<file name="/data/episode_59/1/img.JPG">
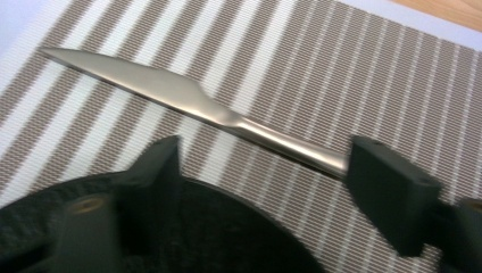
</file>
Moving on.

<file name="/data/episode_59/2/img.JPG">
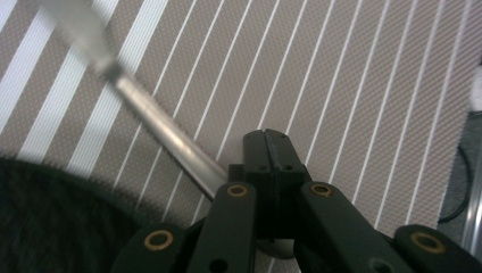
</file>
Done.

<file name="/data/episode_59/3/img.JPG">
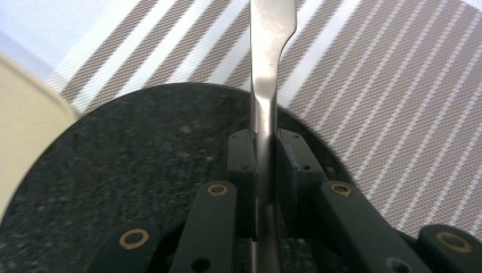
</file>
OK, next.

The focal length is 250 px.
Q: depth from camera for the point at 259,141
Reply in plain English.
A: The camera is 0.104 m from the point at 259,141.
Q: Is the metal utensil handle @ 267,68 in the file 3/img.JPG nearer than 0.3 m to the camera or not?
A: Yep.
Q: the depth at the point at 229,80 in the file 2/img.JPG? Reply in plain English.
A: It's roughly 0.116 m from the lens.
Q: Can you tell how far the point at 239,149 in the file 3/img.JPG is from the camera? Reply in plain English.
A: It's roughly 0.088 m from the lens.
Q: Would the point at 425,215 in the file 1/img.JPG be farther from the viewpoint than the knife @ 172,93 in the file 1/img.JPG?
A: Nope.
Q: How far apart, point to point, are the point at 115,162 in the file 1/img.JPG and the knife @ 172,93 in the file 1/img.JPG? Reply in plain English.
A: That's roughly 0.049 m.
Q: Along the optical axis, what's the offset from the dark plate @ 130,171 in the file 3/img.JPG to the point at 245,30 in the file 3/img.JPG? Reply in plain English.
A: 0.032 m, approximately.
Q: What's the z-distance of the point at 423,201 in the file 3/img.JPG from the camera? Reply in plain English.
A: I'd estimate 0.159 m.
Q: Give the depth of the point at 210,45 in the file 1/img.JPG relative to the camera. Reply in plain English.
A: It's about 0.158 m away.
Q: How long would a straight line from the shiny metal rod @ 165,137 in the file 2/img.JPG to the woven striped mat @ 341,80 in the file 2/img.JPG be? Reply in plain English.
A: It's about 0.087 m.
